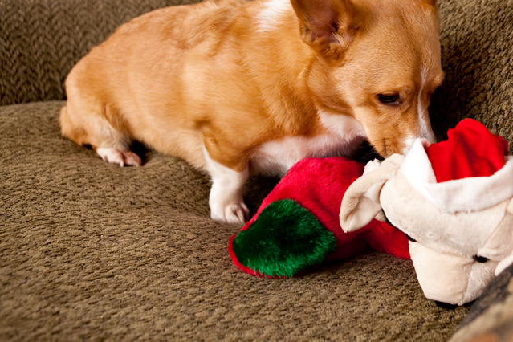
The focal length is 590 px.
Give me the width of the tan and white dog seen at x=262, y=80, please. A rough figure will do. 21 cm.
Find the depth of the tan and white dog seen at x=262, y=80. A rough figure will do. 71 cm.
Can you tell how far the red santa hat seen at x=463, y=168 is from the camera? A rough figure will do. 49 cm.
